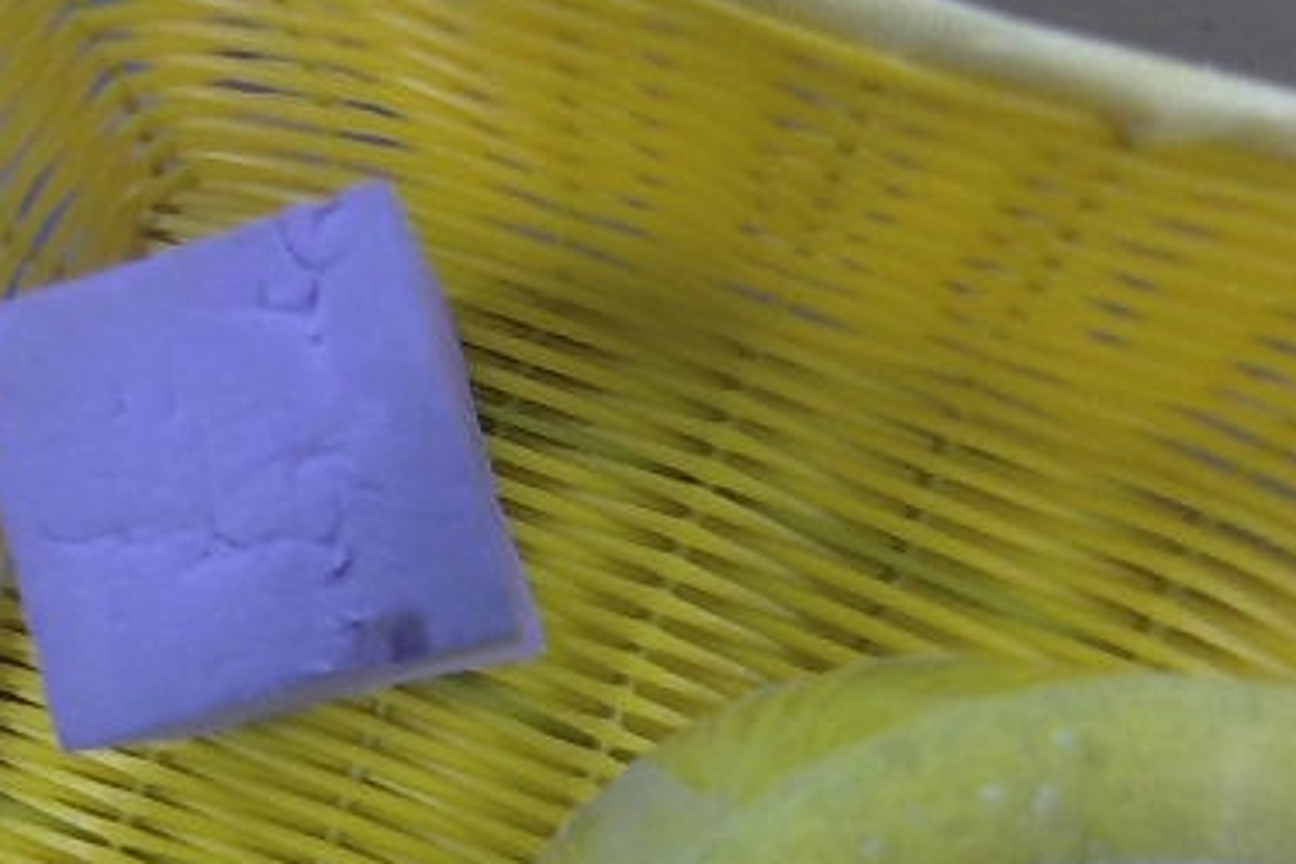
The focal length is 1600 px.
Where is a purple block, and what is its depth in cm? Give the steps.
Pixel: (226, 423)
Endpoints: (8, 539), (471, 413)
Size in pixels = sqrt((471 - 8)^2 + (539 - 413)^2) = 480 px
Actual size ≈ 6.0 cm
Depth = focal length * actual size / size in pixels = 1600 * 6.0 / 480 = 20.0 cm
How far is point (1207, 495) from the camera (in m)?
0.232
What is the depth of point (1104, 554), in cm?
23.6
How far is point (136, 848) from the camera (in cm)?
25.7
